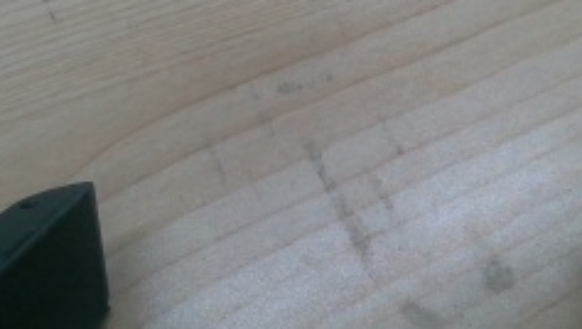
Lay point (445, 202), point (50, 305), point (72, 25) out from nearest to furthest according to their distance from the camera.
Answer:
point (50, 305) → point (445, 202) → point (72, 25)

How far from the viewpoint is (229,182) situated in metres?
0.114

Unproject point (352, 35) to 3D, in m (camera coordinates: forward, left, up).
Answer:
(0.130, -0.015, 0.031)

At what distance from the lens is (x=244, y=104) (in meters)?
0.122

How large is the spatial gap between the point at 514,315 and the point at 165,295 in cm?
6.7

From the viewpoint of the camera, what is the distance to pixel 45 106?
0.405 feet

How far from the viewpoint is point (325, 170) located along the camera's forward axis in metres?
0.114

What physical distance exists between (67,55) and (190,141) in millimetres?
39

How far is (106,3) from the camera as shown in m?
0.136

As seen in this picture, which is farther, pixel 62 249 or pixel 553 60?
pixel 553 60

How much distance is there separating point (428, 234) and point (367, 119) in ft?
0.097

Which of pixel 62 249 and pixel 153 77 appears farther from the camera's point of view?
pixel 153 77

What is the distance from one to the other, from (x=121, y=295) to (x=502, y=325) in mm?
73

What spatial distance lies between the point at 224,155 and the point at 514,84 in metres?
0.069

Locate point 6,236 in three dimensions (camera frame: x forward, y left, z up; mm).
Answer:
(71, 37, -10)

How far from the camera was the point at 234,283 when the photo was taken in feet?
0.341

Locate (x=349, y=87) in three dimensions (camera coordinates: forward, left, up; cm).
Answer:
(12.4, -1.4, 1.8)

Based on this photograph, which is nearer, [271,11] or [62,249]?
[62,249]

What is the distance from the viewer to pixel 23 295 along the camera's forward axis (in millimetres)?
67

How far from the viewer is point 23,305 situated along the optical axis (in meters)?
0.067

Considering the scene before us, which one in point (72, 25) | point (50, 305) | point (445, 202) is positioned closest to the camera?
point (50, 305)

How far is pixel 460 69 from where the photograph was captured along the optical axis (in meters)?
0.125
